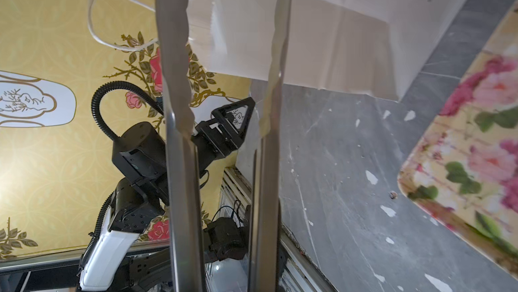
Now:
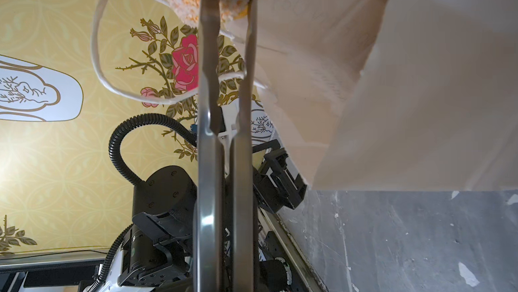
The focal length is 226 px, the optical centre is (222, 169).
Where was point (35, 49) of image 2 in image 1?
[35, 64]
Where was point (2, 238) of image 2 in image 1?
[6, 241]
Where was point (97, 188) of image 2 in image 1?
[92, 185]
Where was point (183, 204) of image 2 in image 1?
[158, 143]
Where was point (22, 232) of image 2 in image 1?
[24, 234]
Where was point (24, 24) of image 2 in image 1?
[25, 45]
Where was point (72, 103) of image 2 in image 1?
[67, 109]
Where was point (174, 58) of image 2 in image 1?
[151, 65]
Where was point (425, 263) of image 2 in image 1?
[348, 181]
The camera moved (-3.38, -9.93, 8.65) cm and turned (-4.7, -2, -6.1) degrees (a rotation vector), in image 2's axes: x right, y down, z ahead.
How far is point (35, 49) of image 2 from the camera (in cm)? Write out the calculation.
Match in image 1: (35, 64)
Lens distortion: small, but non-square pixels can throw off triangulation
Depth ~ 41.5 cm
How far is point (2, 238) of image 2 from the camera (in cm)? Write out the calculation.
Match in image 1: (6, 241)
Lens distortion: small, but non-square pixels can throw off triangulation
Depth ~ 61.3 cm
